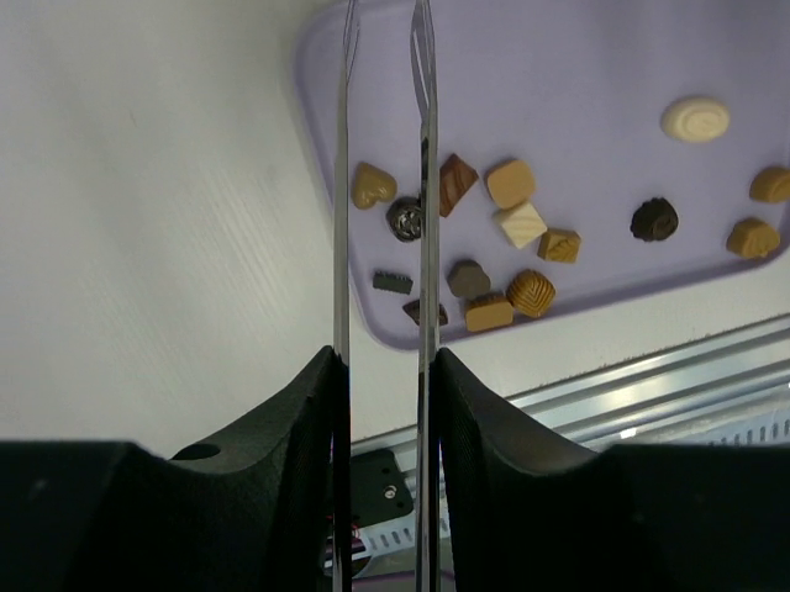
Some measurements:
the dark brown chocolate at column 654, row 222 sideways distance from gripper (inches) = right by 7
gripper advance to level with the brown square chocolate at column 457, row 175 (inches) = 6
the brown square chocolate at column 457, row 175 L/R = right
